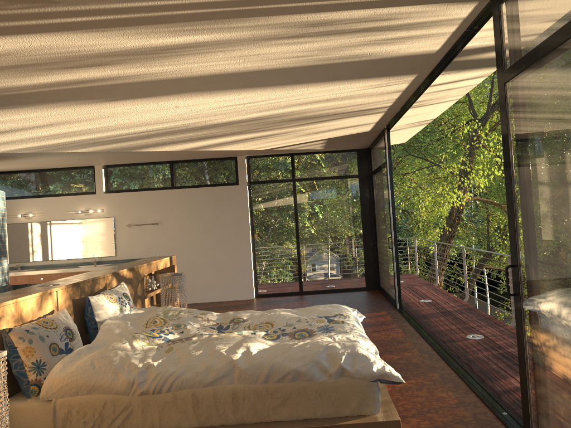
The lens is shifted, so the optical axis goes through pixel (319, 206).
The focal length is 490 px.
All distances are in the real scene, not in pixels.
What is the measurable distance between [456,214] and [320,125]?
728cm

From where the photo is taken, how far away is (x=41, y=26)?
1940mm

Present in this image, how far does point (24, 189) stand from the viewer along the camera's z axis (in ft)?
28.0

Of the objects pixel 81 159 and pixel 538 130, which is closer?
pixel 538 130

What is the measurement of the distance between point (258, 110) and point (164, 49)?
1.71 metres

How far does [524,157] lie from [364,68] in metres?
1.51

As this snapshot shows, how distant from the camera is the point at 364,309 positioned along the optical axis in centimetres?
690

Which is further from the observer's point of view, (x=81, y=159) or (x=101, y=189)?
(x=101, y=189)

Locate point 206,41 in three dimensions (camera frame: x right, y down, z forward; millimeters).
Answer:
(-565, -821, 2448)

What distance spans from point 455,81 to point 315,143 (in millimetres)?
2418

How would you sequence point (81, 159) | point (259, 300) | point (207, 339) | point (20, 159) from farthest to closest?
point (259, 300), point (81, 159), point (20, 159), point (207, 339)

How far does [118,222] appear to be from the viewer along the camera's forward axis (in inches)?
333

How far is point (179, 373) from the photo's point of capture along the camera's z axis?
8.65ft

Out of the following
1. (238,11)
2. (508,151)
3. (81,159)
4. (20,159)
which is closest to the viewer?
(238,11)

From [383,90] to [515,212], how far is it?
2127 mm

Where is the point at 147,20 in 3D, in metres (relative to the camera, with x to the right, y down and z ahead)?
(-0.73, -0.79, 2.09)

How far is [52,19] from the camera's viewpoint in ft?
6.26

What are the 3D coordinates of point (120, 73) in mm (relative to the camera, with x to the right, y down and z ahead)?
(-1055, -707, 2612)

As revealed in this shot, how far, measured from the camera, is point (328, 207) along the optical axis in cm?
865

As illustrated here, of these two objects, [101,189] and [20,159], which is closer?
[20,159]

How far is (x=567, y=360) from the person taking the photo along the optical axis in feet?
7.16

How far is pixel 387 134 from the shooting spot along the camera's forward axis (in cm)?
687

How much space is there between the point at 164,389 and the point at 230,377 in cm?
34
